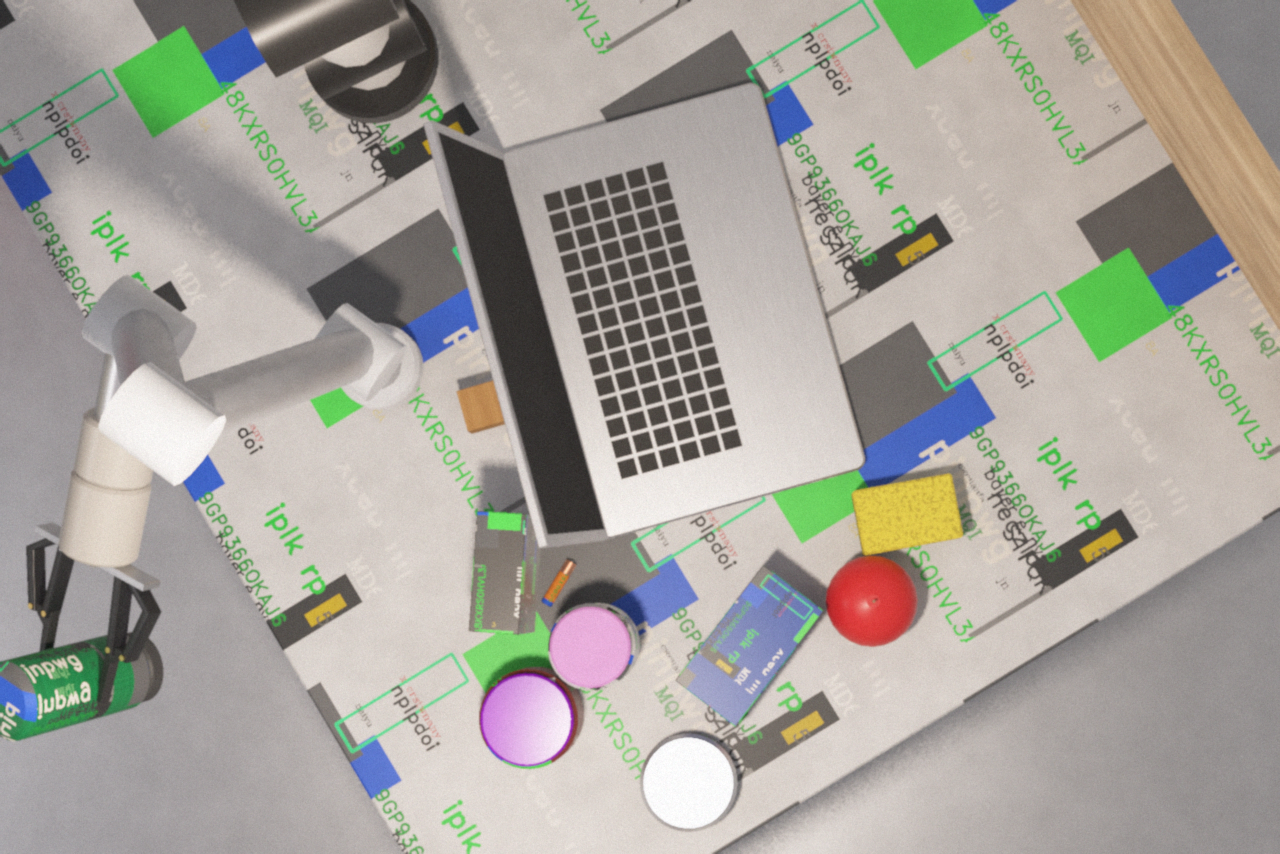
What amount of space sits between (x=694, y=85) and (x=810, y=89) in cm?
10.4

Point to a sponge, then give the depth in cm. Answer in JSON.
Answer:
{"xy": [907, 514], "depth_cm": 230.4}

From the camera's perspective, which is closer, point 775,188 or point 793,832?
point 775,188

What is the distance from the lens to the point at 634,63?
2.379m

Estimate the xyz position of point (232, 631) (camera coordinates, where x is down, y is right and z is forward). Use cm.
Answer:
(24.7, -49.1, 319.9)

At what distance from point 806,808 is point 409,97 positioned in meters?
1.171

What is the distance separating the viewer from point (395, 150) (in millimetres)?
2382

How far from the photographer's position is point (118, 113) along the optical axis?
2.395 meters

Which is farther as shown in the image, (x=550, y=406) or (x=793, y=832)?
(x=793, y=832)

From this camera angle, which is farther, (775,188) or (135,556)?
(775,188)

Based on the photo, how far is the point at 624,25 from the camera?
238.1cm

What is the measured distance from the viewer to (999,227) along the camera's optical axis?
235.6 cm

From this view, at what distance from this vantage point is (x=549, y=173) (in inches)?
93.04

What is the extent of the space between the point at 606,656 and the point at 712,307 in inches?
13.34

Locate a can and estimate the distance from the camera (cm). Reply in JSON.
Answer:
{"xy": [688, 782], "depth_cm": 230.0}

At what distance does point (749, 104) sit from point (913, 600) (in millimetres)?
464

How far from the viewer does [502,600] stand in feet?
7.156

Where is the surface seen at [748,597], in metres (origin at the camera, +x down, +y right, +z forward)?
(0.146, 0.093, 2.269)

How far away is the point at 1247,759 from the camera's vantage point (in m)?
3.141
